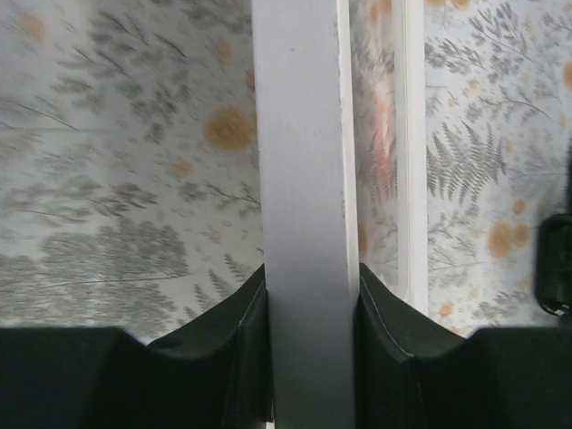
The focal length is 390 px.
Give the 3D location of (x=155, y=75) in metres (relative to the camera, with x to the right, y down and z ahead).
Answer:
(-0.106, -0.114, 0.332)

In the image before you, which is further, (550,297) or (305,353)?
(550,297)

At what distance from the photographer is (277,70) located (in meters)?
0.107

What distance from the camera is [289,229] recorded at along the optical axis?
10.7 centimetres

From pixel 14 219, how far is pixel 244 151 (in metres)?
0.182

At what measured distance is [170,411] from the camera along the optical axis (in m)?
0.044

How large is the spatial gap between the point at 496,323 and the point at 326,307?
475 mm

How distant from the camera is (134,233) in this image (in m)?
0.333

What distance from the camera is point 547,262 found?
49.0cm

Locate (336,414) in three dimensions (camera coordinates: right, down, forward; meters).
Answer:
(0.014, 0.055, 0.106)

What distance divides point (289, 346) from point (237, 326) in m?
0.031

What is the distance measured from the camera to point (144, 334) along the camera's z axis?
0.339 metres

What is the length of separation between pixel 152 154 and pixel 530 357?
336 millimetres

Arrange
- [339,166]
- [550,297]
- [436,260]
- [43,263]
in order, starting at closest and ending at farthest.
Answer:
1. [339,166]
2. [43,263]
3. [436,260]
4. [550,297]

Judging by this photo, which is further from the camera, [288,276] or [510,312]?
[510,312]

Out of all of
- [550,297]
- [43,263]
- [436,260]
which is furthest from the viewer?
[550,297]

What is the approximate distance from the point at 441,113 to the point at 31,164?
1.306 ft

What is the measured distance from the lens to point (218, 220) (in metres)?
0.355

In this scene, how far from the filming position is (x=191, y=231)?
13.70 inches

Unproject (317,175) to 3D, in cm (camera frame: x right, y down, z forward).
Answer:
(0.9, -1.1, 10.6)

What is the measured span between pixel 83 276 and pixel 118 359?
1.062 feet

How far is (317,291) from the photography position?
10.8cm

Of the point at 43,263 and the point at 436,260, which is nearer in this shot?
the point at 43,263
